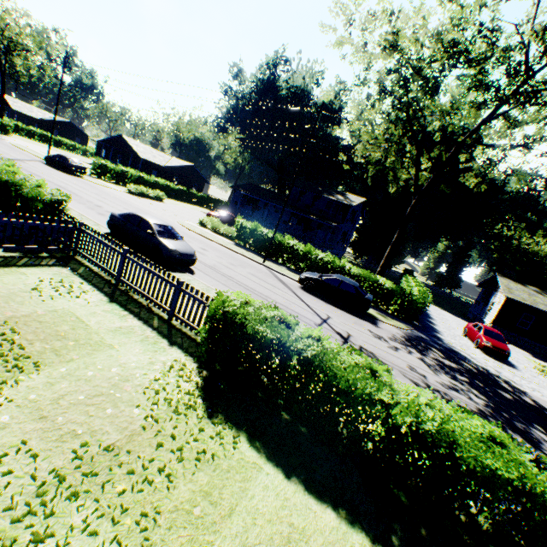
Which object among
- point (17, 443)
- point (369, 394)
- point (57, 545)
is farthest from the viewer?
point (369, 394)

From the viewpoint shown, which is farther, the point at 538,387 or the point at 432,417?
the point at 538,387

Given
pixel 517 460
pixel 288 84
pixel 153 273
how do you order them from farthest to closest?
pixel 288 84 > pixel 153 273 > pixel 517 460

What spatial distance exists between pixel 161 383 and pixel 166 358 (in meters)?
0.92

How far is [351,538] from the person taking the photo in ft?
13.3

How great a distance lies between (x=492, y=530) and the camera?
4.62m

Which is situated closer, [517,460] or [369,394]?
[517,460]

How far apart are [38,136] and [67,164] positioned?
42499 mm

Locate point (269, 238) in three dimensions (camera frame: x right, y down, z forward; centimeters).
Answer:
(-34, -306, 2420)

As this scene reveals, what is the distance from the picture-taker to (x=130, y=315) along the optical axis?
7.55 meters

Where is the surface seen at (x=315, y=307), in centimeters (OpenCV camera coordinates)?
(233, 186, 1508)

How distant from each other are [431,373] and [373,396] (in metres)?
8.60

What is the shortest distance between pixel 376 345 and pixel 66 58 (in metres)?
42.2

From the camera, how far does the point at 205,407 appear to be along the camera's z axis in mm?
5418

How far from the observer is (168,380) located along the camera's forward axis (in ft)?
18.8

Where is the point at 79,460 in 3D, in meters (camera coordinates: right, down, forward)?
(-2.64, 2.54, 3.72)

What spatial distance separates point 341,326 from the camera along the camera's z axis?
13.6 metres

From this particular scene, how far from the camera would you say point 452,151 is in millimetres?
18703

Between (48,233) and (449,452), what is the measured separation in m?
12.0

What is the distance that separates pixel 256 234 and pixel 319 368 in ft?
66.1

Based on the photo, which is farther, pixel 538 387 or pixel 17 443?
pixel 538 387

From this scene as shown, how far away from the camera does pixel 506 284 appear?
31.6 m

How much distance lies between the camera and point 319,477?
484cm
